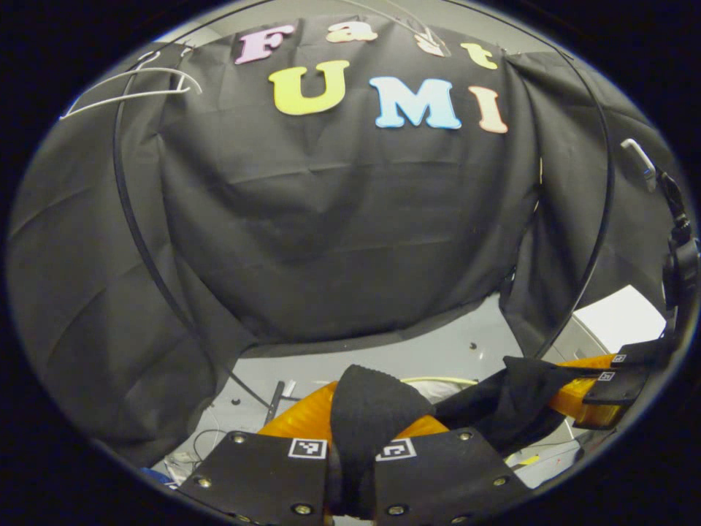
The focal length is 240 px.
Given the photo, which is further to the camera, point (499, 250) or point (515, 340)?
point (515, 340)

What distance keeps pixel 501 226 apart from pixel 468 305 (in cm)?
48.0

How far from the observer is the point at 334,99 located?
0.607 meters

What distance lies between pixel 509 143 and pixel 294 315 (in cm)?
123.3

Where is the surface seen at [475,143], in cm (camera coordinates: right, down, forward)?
(44.4, -48.4, 64.0)

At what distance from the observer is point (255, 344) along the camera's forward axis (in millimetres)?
1116

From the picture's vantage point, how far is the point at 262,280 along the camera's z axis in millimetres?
921

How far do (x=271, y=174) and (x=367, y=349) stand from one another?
98.9cm

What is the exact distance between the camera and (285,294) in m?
0.962

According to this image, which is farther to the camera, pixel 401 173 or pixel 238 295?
pixel 238 295

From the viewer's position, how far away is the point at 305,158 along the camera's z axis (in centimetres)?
69.8

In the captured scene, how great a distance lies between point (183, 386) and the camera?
69.1cm

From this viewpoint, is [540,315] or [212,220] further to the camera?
[540,315]

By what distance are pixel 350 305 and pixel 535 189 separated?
0.968 m

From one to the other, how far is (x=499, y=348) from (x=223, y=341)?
4.709ft

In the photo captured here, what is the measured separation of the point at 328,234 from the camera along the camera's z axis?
824mm

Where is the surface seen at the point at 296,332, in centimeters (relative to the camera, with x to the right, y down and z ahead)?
(-27.1, 39.4, 109.3)

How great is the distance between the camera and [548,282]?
0.832 meters

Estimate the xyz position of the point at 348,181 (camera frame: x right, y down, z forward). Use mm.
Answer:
(-6, -309, 736)

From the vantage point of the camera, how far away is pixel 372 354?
1.074m

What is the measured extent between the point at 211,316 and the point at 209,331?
7.9 centimetres
